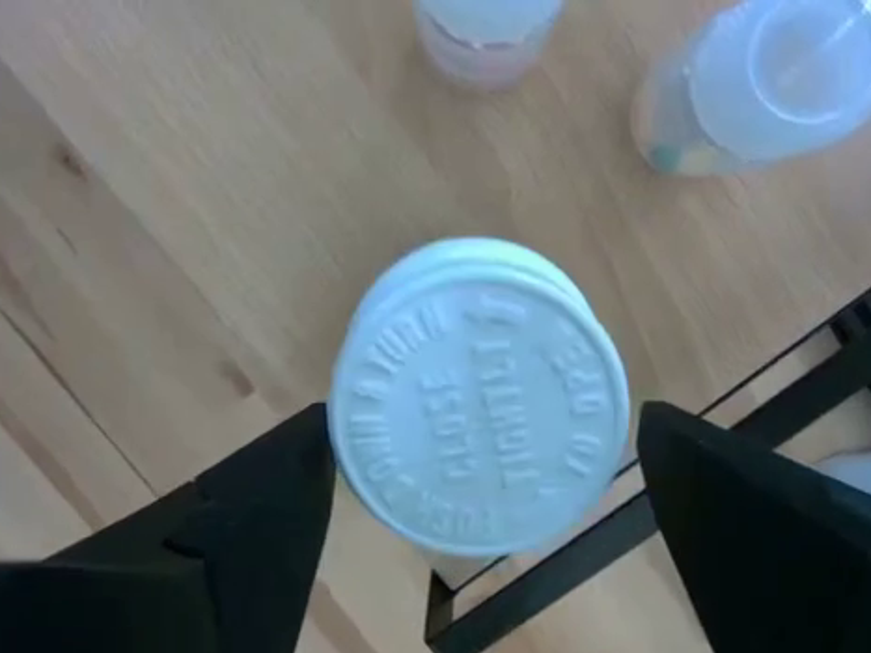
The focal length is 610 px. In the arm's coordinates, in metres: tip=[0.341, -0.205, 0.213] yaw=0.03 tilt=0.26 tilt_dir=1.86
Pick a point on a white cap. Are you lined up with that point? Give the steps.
White cap: pixel (480, 390)
Spot straight below the gripper: (504, 432)
Error right in the image ≈ -0.004 m
Error up in the image ≈ 0.012 m
Image right, in the arm's axes = (cos(yaw), sin(yaw)) = (cos(0.03), sin(0.03)) = (1.000, 0.030)
Image up, in the arm's axes = (-sin(yaw), cos(yaw)) = (-0.030, 1.000)
Move = error right · image right + error up · image up = -0.004 · (1.000, 0.030) + 0.012 · (-0.030, 1.000) = (-0.004, 0.012) m
Target = tip + move = (0.341, -0.205) + (-0.004, 0.012) = (0.337, -0.193) m
Distance to move = √((-0.004)² + 0.012²) = 0.013 m
Lined up (within 0.02 m)? 0.013 < 0.02, so yes
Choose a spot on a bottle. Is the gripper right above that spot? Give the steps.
Bottle: pixel (778, 77)
Spot straight below the gripper: (504, 432)
Error right in the image ≈ 0.051 m
Error up in the image ≈ 0.066 m
Image right, in the arm's axes = (cos(yaw), sin(yaw)) = (cos(0.03), sin(0.03)) = (1.000, 0.030)
Image up, in the arm's axes = (-sin(yaw), cos(yaw)) = (-0.030, 1.000)
Move = error right · image right + error up · image up = 0.051 · (1.000, 0.030) + 0.066 · (-0.030, 1.000) = (0.049, 0.068) m
Target = tip + move = (0.341, -0.205) + (0.049, 0.068) = (0.390, -0.137) m
Distance to move = √(0.049² + 0.068²) = 0.084 m
Lined up (within 0.02 m)? 0.084 ≥ 0.02, so no
